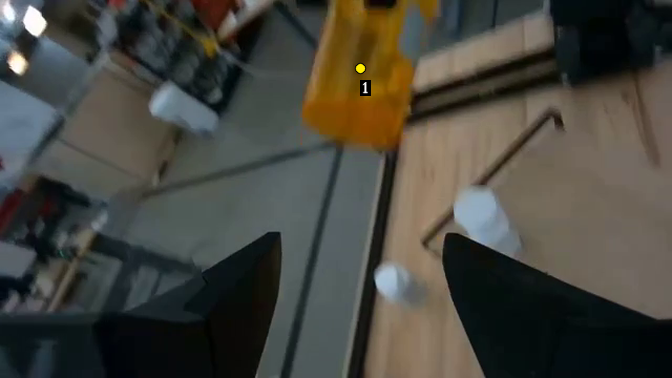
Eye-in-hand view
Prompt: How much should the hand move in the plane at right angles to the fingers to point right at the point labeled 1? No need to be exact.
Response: left by 0cm, then up by 6cm

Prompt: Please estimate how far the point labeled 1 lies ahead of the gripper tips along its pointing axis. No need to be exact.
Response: 2cm

